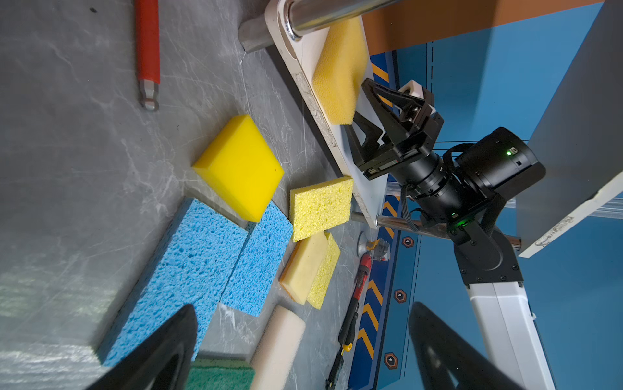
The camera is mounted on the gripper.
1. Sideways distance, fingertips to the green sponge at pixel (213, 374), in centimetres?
Left by 8.9 cm.
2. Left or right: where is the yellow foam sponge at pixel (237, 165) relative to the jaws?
Left.
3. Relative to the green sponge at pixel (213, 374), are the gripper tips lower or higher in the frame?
Higher.
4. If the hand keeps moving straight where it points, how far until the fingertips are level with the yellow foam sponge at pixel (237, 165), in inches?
5.5 in.
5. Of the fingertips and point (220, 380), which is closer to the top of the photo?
The fingertips.
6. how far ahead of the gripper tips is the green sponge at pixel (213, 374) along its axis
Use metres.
0.059 m.
